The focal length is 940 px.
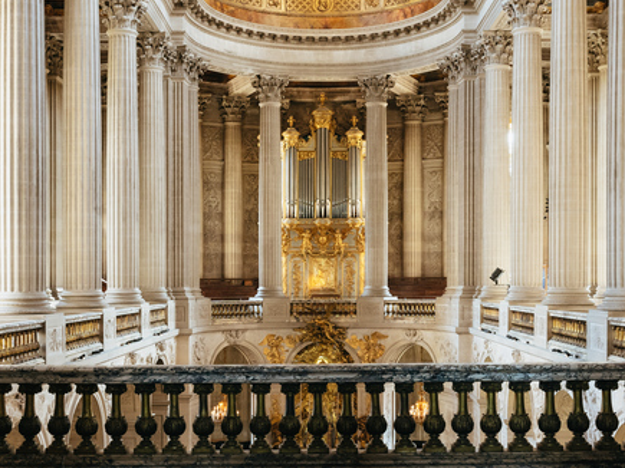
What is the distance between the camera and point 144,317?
25.9 meters

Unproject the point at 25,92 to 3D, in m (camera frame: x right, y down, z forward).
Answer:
(-5.31, -2.62, 17.34)

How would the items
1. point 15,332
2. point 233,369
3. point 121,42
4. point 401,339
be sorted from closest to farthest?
1. point 233,369
2. point 15,332
3. point 121,42
4. point 401,339

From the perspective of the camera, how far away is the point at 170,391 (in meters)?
6.99

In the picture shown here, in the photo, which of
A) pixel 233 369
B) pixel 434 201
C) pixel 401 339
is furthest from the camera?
pixel 434 201

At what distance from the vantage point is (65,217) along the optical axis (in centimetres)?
2192

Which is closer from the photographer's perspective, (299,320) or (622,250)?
(622,250)

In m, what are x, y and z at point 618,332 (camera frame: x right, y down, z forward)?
(5.41, 1.74, 16.51)

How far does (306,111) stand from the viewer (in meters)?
40.5

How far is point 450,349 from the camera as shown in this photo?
3177cm

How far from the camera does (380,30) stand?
3479 cm

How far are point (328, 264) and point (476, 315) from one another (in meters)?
9.31

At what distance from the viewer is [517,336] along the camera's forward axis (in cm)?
2424

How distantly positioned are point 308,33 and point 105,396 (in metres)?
18.3

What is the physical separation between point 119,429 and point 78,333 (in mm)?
13144

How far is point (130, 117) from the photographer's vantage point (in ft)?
85.8

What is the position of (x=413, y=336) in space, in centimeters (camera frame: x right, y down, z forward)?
(362, 369, 3377)

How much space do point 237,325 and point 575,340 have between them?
16.6 metres

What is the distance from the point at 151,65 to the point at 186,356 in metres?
9.43

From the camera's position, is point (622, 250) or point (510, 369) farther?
point (622, 250)

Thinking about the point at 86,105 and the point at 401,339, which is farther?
the point at 401,339

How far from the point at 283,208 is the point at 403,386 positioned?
3054cm

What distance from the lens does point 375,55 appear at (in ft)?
116
